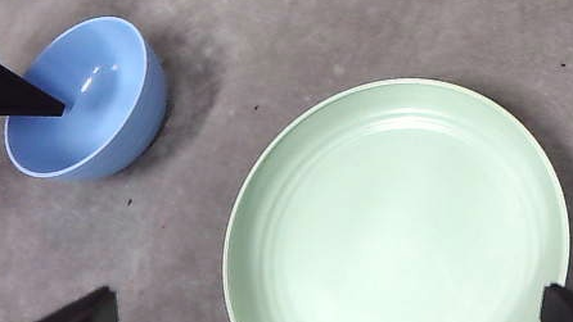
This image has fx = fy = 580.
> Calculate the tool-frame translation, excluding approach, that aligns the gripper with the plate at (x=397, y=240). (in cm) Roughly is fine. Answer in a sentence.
To center the plate at (x=397, y=240) on the tool axis, the gripper moves 4 cm to the right and 9 cm down.
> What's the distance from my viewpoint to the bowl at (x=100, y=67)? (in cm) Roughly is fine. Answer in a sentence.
Looking through the camera, the bowl at (x=100, y=67) is about 49 cm away.
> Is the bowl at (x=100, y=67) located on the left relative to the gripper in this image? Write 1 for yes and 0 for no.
1
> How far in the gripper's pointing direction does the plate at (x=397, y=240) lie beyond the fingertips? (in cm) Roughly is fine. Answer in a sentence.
The plate lies ahead of the gripper tips, along the gripper axis, by 20 cm.
